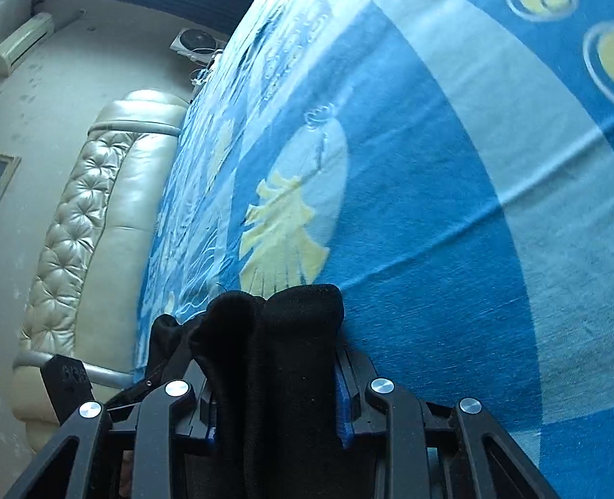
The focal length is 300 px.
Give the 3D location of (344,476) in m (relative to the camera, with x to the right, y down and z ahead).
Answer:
(0.014, 0.071, 0.073)

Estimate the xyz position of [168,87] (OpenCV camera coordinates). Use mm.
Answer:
(-1059, -1293, 1891)

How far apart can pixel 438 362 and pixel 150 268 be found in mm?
1132

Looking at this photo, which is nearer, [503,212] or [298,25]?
[503,212]

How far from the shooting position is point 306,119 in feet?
0.645

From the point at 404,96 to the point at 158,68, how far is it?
263.2 cm

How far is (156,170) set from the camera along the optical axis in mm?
1286

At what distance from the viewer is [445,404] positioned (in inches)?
2.90

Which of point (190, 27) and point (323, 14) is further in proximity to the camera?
point (190, 27)

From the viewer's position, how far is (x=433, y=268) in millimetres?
91

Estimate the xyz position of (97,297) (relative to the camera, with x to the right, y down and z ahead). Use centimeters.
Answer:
(-83.5, 19.0, 96.1)

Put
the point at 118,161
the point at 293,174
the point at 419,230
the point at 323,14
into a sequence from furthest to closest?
1. the point at 118,161
2. the point at 323,14
3. the point at 293,174
4. the point at 419,230

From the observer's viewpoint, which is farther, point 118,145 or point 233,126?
point 118,145

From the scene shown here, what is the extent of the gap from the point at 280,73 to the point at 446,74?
237mm

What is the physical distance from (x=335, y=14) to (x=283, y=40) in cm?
14.1

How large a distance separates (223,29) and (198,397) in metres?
3.018

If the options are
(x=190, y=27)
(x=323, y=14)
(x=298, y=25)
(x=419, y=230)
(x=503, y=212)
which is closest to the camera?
(x=503, y=212)

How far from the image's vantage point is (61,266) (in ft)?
3.131

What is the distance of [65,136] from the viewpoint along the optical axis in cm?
133.1

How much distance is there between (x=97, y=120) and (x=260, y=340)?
187.8cm

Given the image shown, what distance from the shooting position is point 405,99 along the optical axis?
0.376 ft

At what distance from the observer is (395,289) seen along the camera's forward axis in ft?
0.336

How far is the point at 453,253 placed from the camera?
86mm
